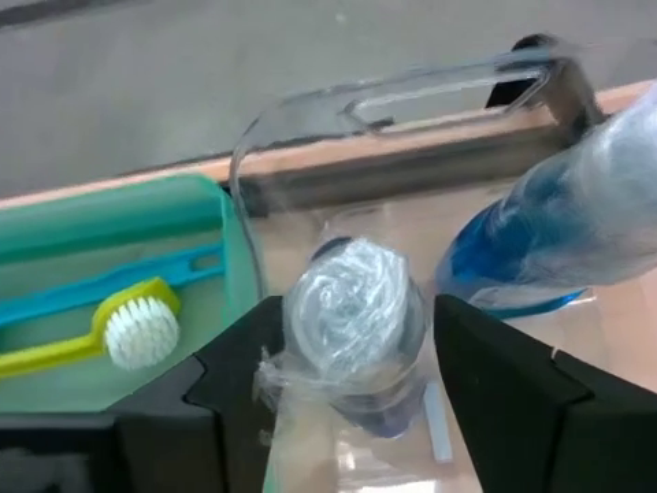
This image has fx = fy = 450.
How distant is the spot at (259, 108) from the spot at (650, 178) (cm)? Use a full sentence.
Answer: A string stretched from the spot at (650, 178) to the spot at (259, 108) would measure 125.1 centimeters.
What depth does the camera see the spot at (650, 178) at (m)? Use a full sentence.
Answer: Measured from the camera, the spot at (650, 178) is 0.086 meters away.
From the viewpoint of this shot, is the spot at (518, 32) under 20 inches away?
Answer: Nope.
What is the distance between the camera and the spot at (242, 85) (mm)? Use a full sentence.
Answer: Seen from the camera, the spot at (242, 85) lies at a depth of 1276 millimeters.
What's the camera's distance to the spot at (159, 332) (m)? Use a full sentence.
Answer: From the viewpoint of this photo, the spot at (159, 332) is 0.233 meters away.
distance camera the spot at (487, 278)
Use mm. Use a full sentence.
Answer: Relative to the camera, the spot at (487, 278) sits at a depth of 162 millimeters.
